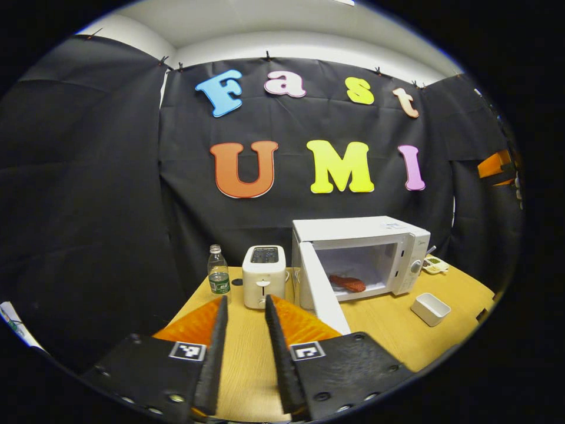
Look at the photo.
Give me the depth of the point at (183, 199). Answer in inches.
Roughly 29.5 in.
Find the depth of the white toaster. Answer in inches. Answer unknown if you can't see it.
Roughly 17.9 in.
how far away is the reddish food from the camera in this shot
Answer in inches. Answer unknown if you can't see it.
Roughly 20.6 in.
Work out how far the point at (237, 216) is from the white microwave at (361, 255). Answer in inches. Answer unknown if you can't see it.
Roughly 22.0 in.
